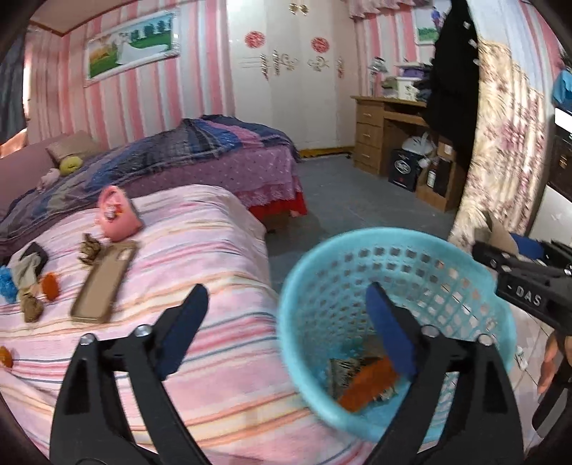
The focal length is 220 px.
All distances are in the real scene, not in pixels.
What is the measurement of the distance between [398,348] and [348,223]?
121.3 centimetres

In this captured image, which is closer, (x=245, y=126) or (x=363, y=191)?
(x=245, y=126)

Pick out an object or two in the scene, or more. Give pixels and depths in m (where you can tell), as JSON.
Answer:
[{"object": "orange wrapper", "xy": [372, 383]}, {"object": "long flat tan case", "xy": [104, 283], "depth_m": 0.210}, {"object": "light-blue plastic basket", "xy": [297, 283], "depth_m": 0.201}, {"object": "pink mug", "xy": [118, 215], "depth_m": 0.271}, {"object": "blue fluffy scrap", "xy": [7, 286]}]

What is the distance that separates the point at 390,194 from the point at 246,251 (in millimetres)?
1541

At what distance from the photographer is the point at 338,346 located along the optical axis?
343 millimetres

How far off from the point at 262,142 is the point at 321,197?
30.02 inches

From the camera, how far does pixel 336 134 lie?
2465 mm

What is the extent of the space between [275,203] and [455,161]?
3.939 ft

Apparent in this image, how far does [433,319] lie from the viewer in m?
0.253

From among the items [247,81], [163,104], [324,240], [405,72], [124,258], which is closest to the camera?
[124,258]

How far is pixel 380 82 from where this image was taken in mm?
1825

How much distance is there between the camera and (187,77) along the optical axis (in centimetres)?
202.2

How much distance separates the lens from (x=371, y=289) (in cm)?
10.2

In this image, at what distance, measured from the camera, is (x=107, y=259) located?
0.252 meters

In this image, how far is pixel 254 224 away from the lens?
545mm

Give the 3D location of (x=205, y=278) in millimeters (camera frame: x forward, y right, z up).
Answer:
(220, -85, -54)

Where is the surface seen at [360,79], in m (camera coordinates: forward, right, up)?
(2.215, 0.948, 1.871)

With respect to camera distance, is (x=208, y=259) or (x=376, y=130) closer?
(x=208, y=259)
